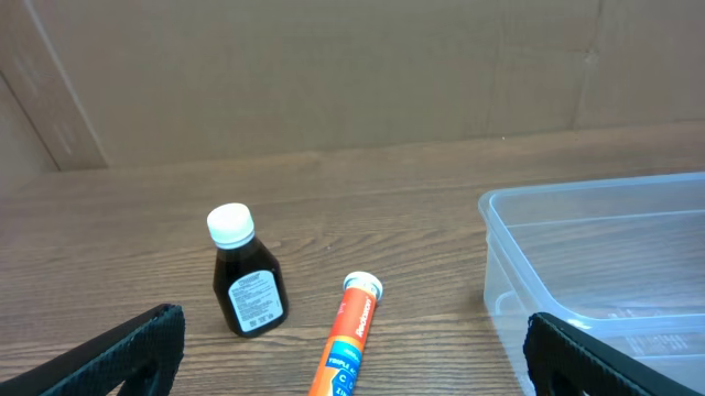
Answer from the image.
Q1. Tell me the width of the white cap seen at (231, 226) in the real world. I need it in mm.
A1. 29 mm

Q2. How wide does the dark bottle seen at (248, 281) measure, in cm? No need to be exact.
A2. 5 cm

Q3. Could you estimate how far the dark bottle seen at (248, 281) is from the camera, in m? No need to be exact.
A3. 0.27 m

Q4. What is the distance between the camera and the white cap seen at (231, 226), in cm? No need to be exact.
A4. 25 cm

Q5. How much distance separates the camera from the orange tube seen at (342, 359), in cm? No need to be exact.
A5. 24 cm

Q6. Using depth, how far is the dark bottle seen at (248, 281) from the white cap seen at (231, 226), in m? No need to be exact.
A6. 0.05 m

